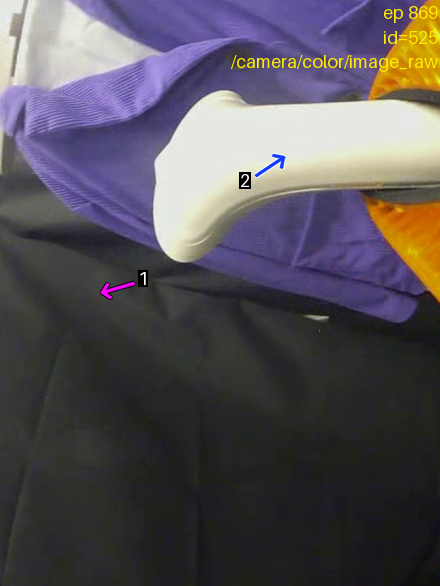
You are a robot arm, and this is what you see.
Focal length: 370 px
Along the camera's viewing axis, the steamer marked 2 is 0.118m out.
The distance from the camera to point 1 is 0.932m.
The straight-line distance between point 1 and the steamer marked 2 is 0.895m.
